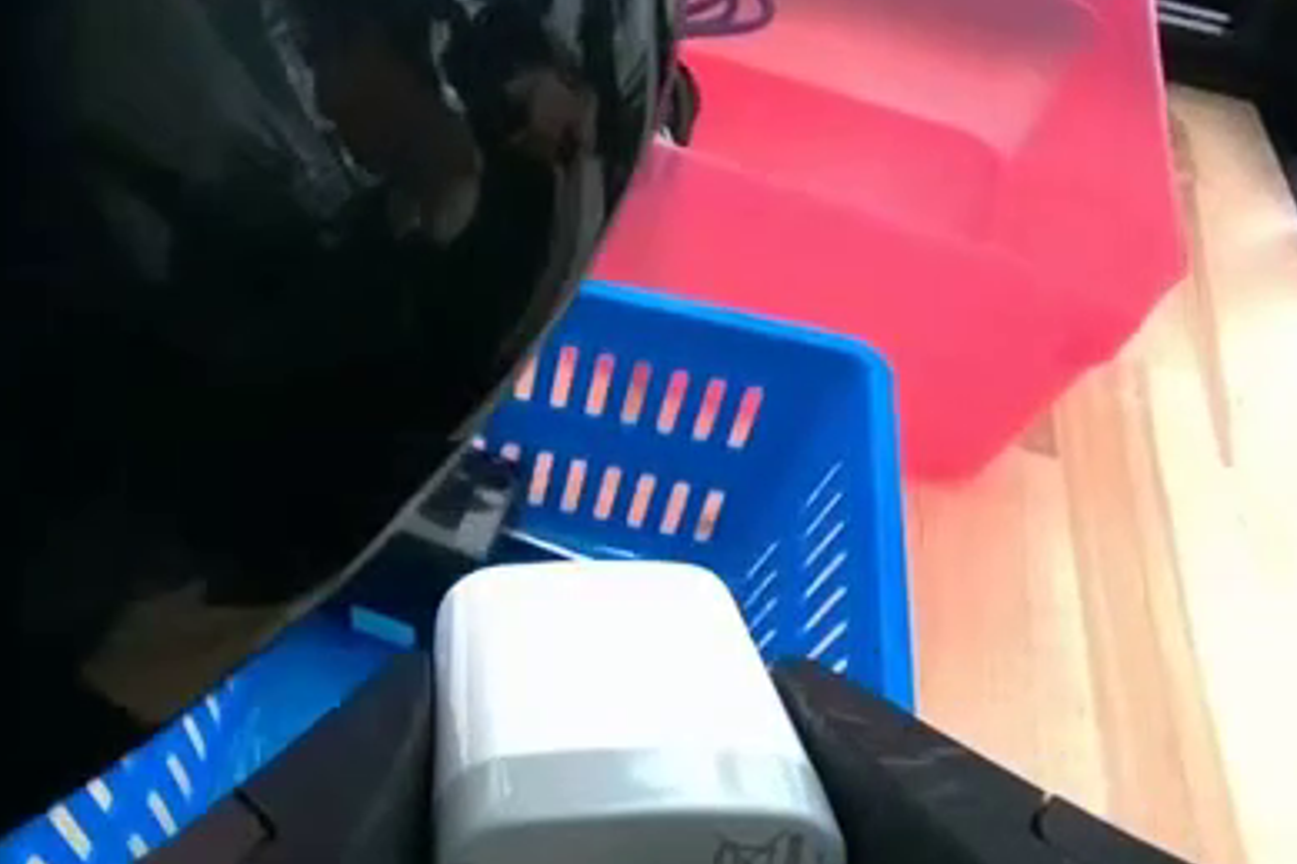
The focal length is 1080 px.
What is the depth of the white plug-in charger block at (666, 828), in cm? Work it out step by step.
True size ≈ 2.8 cm
Edges: (438, 828), (835, 828)
Size in the image = 835 − 438 = 397 px
Depth = focal length × true size ÷ size in the image = 1080 × 2.8 ÷ 397 = 7.6 cm
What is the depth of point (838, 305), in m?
0.219
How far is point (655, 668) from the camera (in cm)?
8.9
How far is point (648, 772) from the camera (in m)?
0.078
